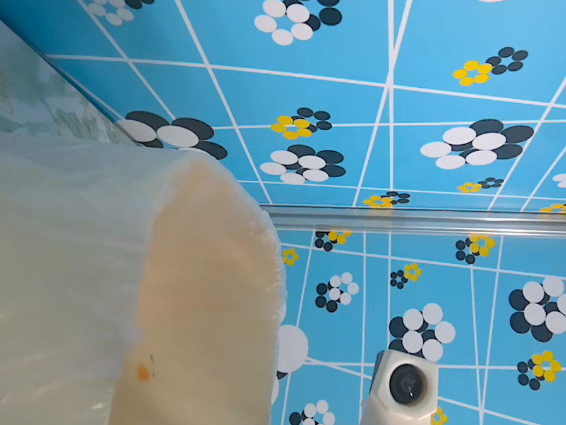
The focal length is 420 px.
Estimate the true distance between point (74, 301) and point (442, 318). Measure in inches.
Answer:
Roughly 27.5 in.
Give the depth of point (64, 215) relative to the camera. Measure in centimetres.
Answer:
Roughly 13.9 cm.
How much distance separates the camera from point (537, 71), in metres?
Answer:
Roughly 0.410 m.
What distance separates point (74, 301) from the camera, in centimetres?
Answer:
Roughly 13.2 cm.
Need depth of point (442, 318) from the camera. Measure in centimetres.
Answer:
Roughly 72.0 cm.
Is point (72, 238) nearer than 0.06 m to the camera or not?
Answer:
No.
